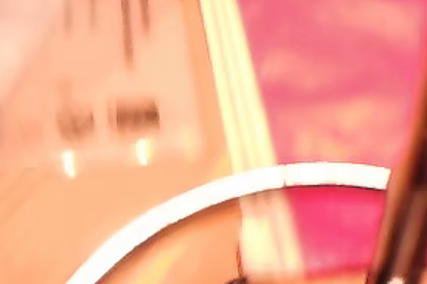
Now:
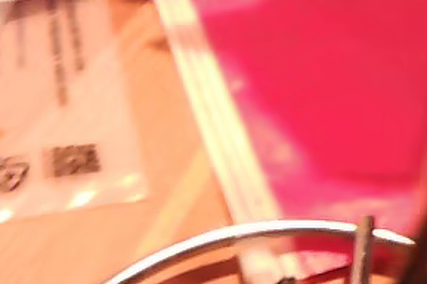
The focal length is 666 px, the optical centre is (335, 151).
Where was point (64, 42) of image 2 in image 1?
[133, 5]
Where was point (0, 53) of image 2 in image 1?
[74, 14]
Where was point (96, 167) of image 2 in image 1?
[155, 120]
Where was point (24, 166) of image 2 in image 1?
[89, 115]
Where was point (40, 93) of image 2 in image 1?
[107, 51]
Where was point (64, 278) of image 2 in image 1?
[119, 219]
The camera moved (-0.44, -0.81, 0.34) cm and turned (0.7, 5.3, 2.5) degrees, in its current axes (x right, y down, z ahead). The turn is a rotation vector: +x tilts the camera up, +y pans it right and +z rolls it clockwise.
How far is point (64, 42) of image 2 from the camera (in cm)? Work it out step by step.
Match in image 1: (133, 5)
Lens distortion: small
With the camera's turn undone = (133, 5) rotated by (-0.7, -5.3, -2.5) degrees = (58, 19)
Disparity in y = 19 - 42 = -23 px
Pixels from centre = 19 - 151 = -132 px
Depth = (focal length * move down - pixels from centre * move ahead) / disparity = (666 * (-0.81) - (-132) * 0.34) / (-23) = (-539.46 - (-44.88)) / (-23) = -494.58 / (-23) = 21.5 cm
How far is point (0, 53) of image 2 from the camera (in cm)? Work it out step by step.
Match in image 1: (74, 14)
Lens distortion: small
With the camera's turn undone = (74, 14) rotated by (-0.7, -5.3, -2.5) degrees = (-5, 30)
Disparity in y = 30 - 53 = -23 px
Pixels from centre = 30 - 151 = -121 px
Depth = (focal length * move down - pixels from centre * move ahead) / disparity = (666 * (-0.81) - (-121) * 0.34) / (-23) = (-539.46 - (-41.14)) / (-23) = -498.32 / (-23) = 21.7 cm
